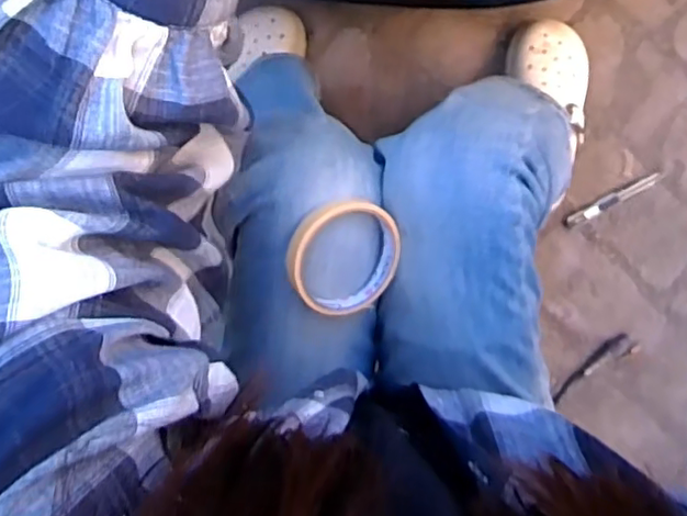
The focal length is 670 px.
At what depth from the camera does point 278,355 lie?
0.526 meters

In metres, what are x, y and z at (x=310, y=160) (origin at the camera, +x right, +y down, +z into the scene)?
(-0.024, -0.070, 0.484)

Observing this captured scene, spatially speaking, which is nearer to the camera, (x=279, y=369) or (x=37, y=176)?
(x=37, y=176)

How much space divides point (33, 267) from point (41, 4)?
11.6cm

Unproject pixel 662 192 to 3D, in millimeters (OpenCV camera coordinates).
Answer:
(438, -90, 918)

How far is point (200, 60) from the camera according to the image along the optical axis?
0.321m

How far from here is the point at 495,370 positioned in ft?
1.718

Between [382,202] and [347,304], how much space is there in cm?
8.3

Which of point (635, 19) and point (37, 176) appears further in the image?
point (635, 19)

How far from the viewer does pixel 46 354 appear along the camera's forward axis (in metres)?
0.288

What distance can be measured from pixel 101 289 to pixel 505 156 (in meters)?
0.295

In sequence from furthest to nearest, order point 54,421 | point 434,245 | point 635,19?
point 635,19, point 434,245, point 54,421

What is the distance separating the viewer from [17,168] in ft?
1.016

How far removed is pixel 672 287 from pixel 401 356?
560mm

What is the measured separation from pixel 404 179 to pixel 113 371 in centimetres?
27.3

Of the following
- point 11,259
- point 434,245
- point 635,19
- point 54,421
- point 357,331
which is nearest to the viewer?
point 54,421

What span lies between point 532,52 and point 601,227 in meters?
0.261

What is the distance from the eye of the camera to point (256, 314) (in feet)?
1.734

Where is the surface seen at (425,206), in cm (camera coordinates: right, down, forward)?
(5.9, -3.7, 47.8)

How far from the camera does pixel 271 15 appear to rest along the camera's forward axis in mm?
869

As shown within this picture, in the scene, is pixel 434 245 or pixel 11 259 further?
pixel 434 245

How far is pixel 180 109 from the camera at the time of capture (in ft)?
1.035

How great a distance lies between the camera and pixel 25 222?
0.300 m
